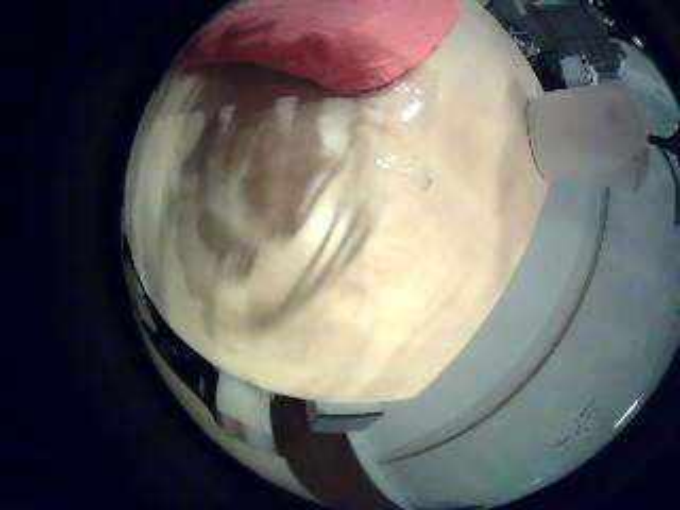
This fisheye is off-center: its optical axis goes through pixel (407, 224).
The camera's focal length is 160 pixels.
Which is further into the scene, the point at (470, 258) or the point at (489, 298)?
(1) the point at (470, 258)
(2) the point at (489, 298)
(2)
Out of the point at (491, 188) and the point at (345, 281), which is closer in?
(1) the point at (345, 281)
(2) the point at (491, 188)
(1)
Which one is closer to the lens, the point at (317, 266) or the point at (468, 287), in this image?
(1) the point at (317, 266)
(2) the point at (468, 287)
(1)
